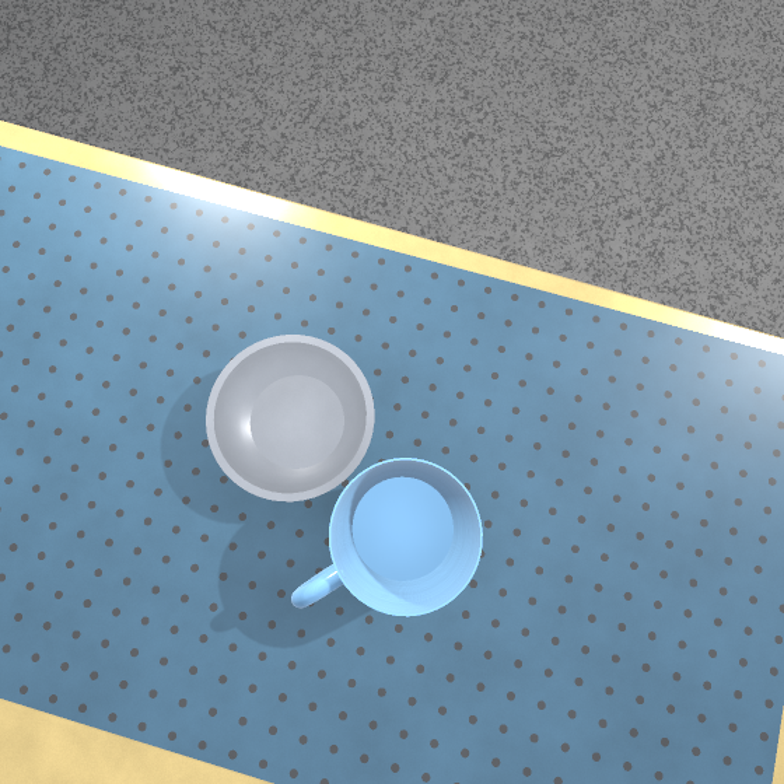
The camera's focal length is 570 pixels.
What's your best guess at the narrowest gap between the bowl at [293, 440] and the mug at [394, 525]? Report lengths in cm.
0.7

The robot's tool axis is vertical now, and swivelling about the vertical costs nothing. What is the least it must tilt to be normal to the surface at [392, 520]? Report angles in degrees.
0

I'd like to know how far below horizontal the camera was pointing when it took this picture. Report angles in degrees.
80

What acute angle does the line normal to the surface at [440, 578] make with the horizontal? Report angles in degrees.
9

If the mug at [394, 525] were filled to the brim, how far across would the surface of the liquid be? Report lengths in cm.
7.7

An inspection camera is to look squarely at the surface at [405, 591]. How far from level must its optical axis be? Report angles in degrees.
9

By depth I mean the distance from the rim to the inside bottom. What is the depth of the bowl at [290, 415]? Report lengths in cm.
2.6

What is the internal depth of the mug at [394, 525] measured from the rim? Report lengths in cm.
6.1

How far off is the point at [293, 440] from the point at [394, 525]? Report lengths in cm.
8.3

